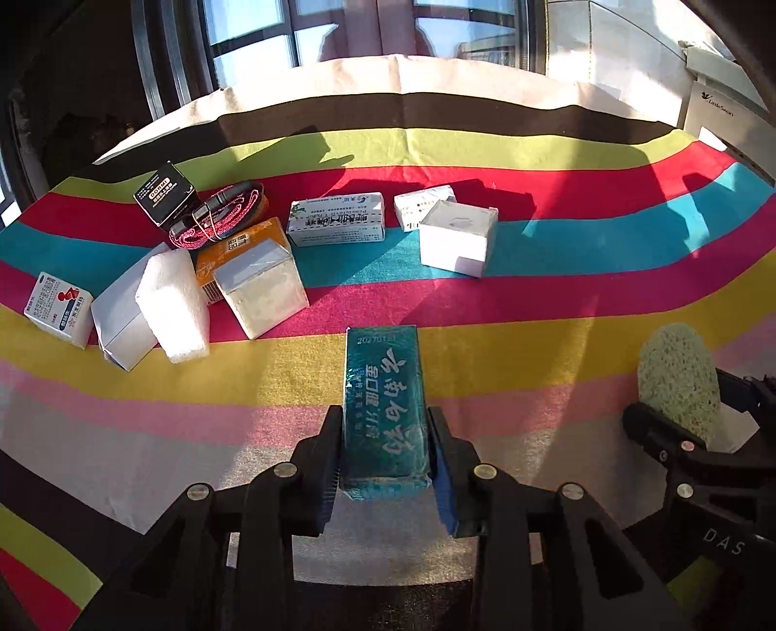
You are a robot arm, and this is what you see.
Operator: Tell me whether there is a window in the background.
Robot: Yes, there is.
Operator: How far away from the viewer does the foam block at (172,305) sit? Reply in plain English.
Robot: Around 0.133 meters.
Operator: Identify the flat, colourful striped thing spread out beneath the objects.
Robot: It is a striped cloth covering the surface.
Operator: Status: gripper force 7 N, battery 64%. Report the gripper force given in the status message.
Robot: 7 N
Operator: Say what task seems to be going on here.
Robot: Picking up a small box
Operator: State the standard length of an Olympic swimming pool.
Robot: 50 metres
